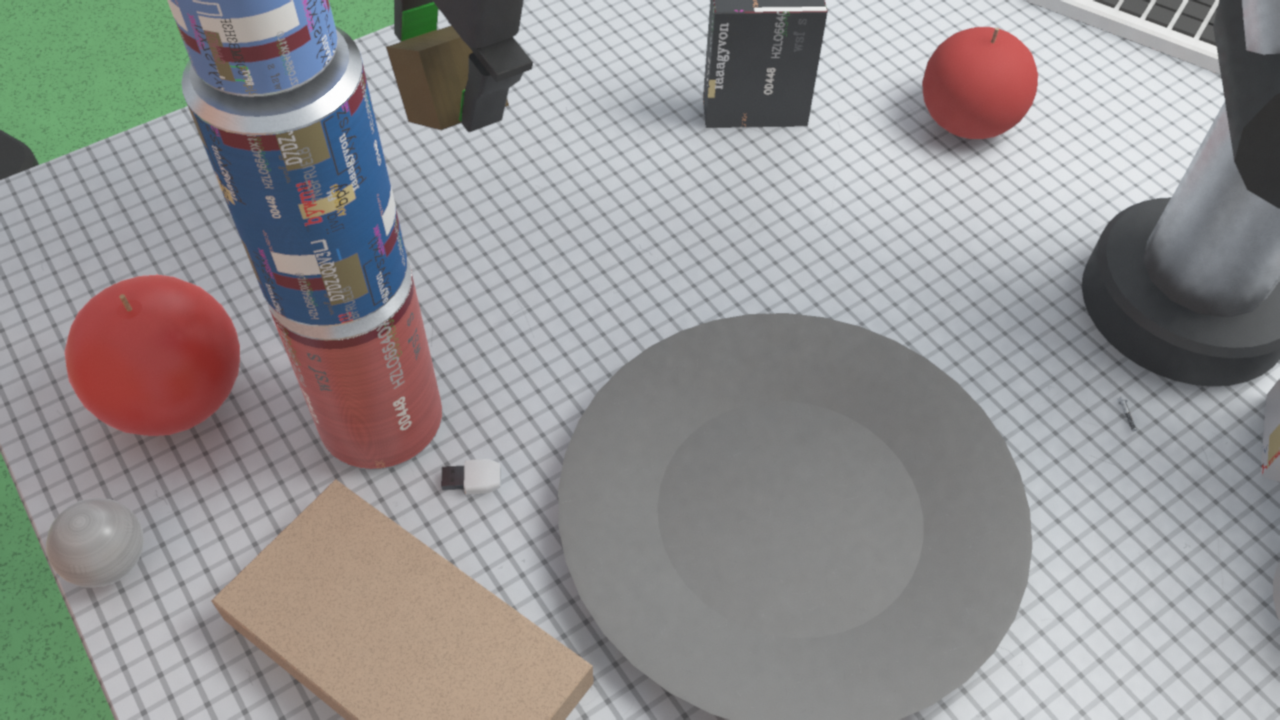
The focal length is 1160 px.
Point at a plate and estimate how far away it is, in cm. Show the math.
Location: (794, 521)
Edge pixels: (558, 516), (1030, 516)
Size in the image = 1030 - 558 = 472 px
Actual size ≈ 23.5 cm
Distance = focal length * actual size / size in the image = 1160 * 23.5 / 472 = 57.8 cm
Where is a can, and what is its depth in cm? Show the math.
Location: (308, 190)
Edge pixels: (226, 201), (385, 164)
Size in the image = sqrt((385 - 226)^2 + (201 - 164)^2) = 163 px
Actual size ≈ 6.3 cm
Distance = focal length * actual size / size in the image = 1160 * 6.3 / 163 = 44.8 cm
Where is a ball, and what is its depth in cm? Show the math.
Location: (94, 542)
Edge pixels: (95, 498), (95, 586)
Size in the image = 586 - 498 = 88 px
Actual size ≈ 4.1 cm
Distance = focal length * actual size / size in the image = 1160 * 4.1 / 88 = 54.0 cm
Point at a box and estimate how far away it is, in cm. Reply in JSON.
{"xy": [394, 624], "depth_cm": 53.6}
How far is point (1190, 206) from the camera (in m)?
0.603
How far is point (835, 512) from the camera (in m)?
0.595
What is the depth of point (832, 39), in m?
0.818
